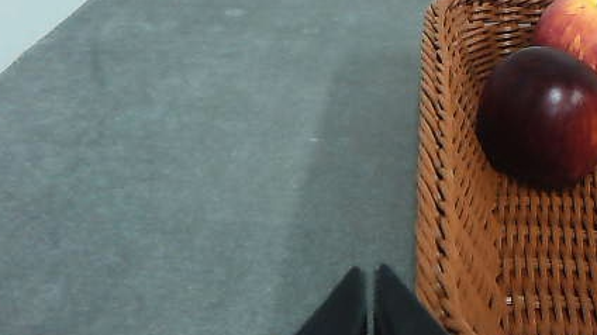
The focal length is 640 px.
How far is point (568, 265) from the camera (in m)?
0.273
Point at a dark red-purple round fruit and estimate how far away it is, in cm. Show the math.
Location: (544, 117)
Endpoints: (524, 179), (566, 53)
Apparent size = √((566 − 524)² + (179 − 53)²) = 133 px
Physical size ≈ 6.4 cm
Distance = focal length × physical size / apparent size = 640 × 6.4 / 133 = 30.8 cm
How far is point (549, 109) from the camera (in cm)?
29.0
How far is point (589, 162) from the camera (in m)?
0.300
